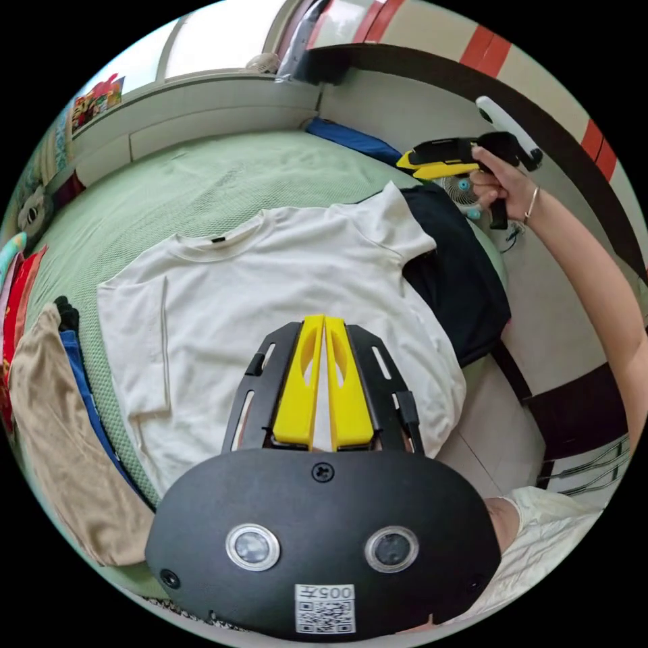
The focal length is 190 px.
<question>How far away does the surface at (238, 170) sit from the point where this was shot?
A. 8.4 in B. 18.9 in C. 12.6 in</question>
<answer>B</answer>
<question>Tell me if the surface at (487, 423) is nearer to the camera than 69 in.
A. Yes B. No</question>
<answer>A</answer>
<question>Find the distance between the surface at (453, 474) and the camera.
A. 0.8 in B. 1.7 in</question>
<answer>B</answer>
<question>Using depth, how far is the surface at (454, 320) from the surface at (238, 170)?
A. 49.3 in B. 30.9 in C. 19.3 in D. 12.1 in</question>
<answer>B</answer>
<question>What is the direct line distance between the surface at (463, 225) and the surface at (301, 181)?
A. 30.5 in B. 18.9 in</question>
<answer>B</answer>
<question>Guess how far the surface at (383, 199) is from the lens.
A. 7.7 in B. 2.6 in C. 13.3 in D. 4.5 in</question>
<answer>C</answer>
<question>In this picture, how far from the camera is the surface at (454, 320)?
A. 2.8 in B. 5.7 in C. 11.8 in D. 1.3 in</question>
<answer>C</answer>
